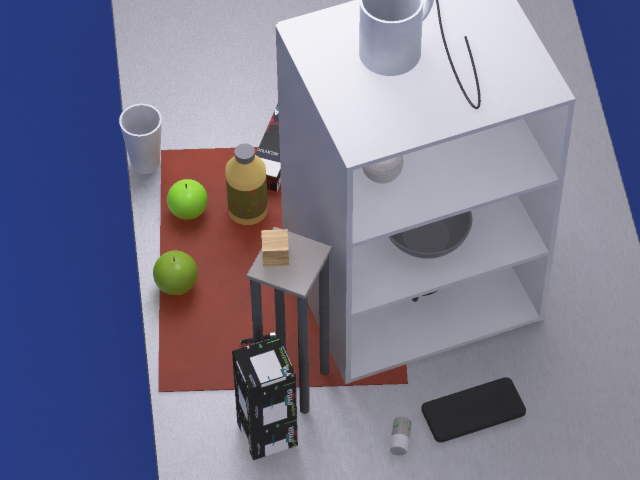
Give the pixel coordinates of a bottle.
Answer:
(246, 186)

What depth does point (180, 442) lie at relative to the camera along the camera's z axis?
3014 mm

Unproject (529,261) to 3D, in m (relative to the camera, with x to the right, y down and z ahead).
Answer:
(0.308, 0.032, 3.093)

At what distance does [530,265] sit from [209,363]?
19.42 inches

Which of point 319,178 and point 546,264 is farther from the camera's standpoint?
point 546,264

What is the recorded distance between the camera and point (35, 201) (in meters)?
4.102

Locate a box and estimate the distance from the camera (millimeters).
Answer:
(265, 397), 2876 millimeters

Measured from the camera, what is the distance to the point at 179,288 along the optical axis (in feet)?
10.264

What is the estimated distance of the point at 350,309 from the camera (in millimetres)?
2919

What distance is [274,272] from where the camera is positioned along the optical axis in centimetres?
281.7

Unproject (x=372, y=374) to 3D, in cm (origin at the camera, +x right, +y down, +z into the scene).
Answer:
(7.7, 19.7, 307.6)

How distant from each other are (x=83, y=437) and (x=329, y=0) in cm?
91.2

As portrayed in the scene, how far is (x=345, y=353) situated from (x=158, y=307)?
322 mm

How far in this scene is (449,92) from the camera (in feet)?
8.979

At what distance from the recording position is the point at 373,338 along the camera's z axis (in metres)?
3.106

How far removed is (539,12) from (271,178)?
0.580m

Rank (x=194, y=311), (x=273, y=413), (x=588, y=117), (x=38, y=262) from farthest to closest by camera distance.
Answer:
(x=38, y=262) > (x=588, y=117) > (x=194, y=311) > (x=273, y=413)

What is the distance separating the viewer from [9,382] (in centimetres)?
385.3

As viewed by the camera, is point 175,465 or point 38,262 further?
point 38,262
